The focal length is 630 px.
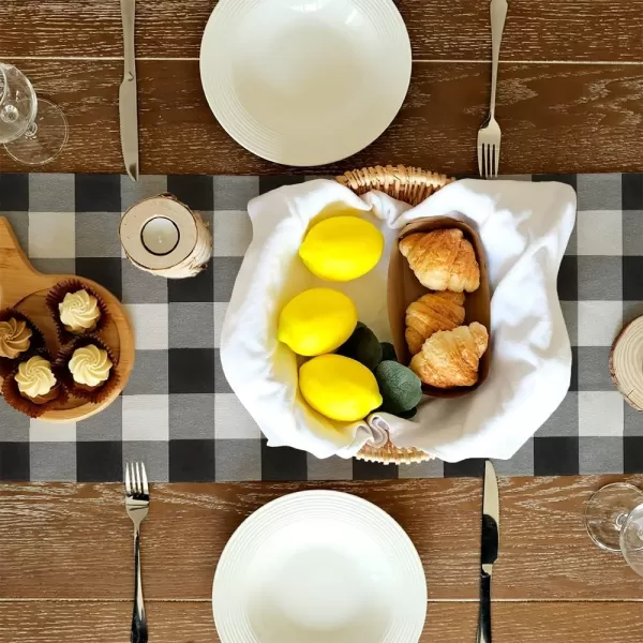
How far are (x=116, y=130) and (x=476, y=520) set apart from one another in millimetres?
690

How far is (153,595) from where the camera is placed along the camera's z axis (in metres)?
0.82

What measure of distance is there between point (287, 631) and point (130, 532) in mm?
238

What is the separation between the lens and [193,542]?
0.82 meters

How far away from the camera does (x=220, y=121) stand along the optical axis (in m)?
0.79

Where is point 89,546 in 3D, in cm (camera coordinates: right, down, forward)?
(-30, 29, 82)

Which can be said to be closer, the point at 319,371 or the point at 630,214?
the point at 319,371

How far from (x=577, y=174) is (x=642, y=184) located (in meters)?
0.08

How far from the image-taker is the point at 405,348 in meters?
0.74

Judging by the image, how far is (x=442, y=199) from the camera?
28.3 inches

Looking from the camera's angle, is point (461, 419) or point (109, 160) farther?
point (109, 160)

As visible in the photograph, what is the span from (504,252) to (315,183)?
0.23 meters

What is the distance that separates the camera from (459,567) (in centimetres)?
82

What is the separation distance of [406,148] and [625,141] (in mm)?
286

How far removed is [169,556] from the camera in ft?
2.68

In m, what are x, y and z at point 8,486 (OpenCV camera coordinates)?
(-0.41, 0.21, 0.82)

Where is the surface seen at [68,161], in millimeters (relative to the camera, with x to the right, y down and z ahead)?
(-329, -208, 823)

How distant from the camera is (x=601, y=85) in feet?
2.73

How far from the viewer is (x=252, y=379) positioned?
2.22 feet

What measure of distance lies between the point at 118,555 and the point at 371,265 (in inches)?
19.6
